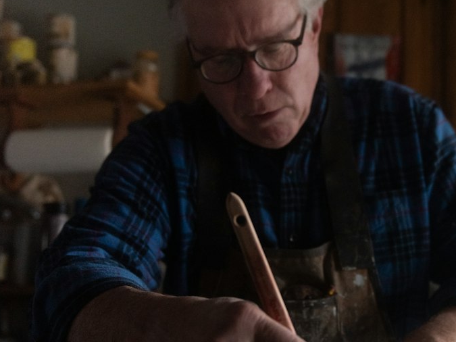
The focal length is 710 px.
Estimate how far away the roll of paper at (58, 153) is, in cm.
250.4
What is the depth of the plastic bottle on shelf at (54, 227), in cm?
262.7
